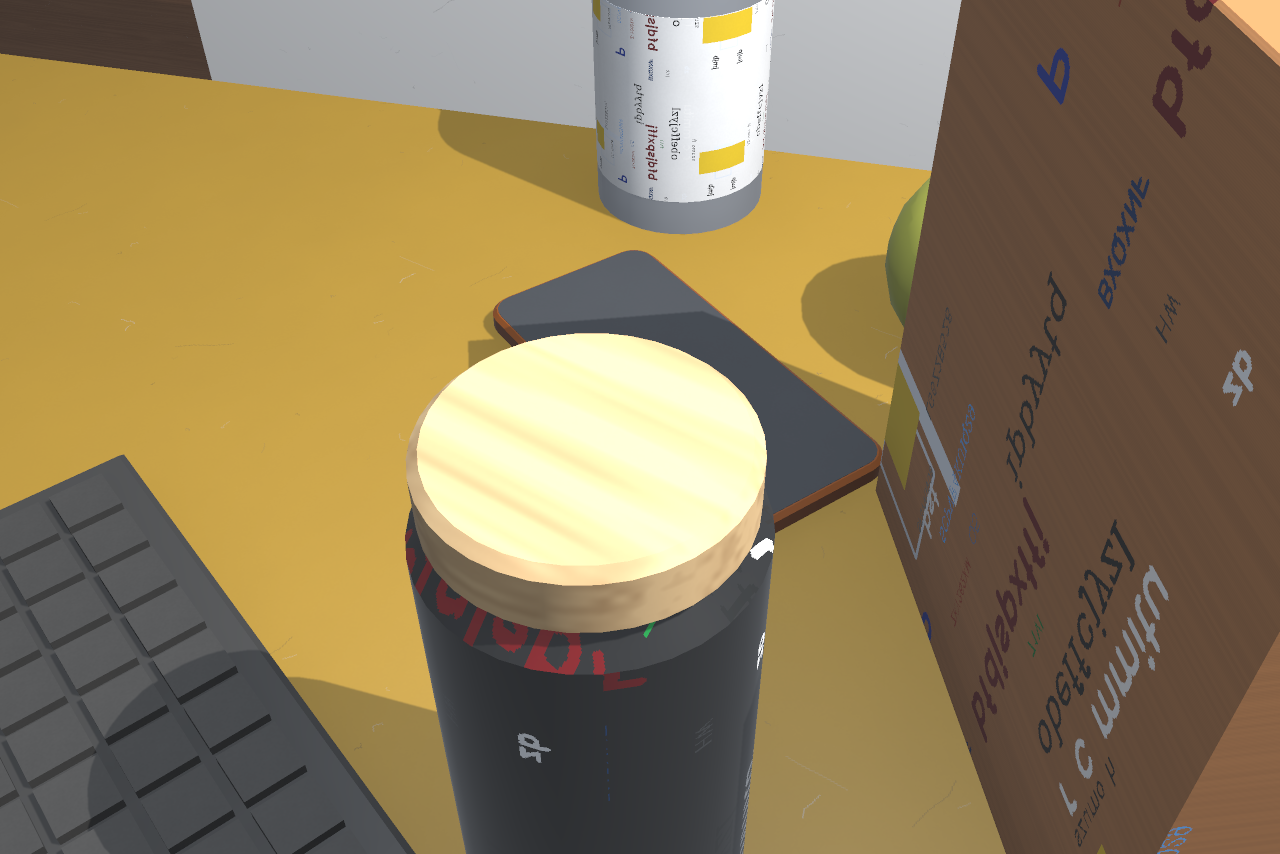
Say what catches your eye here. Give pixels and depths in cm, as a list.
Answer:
- jar (593, 595): 18.0 cm

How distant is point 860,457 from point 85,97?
1.371 feet

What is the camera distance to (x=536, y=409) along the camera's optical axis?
8.02 inches

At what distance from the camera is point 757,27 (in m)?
0.452

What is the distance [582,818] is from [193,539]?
0.680ft

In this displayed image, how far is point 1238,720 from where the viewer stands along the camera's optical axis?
7.65 inches

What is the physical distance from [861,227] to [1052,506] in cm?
26.4

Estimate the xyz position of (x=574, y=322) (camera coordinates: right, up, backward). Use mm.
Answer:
(-23, 37, -443)

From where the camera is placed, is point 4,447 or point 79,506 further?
point 4,447

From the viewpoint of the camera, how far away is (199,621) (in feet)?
1.095

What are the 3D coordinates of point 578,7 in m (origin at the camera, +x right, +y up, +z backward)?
(-0.044, 0.300, -0.885)

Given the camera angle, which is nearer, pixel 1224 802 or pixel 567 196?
pixel 1224 802

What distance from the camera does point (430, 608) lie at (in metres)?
0.198

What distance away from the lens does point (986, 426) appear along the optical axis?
0.949ft

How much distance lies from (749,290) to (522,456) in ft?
0.940

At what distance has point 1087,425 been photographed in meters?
0.236

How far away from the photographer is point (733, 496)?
0.189 metres
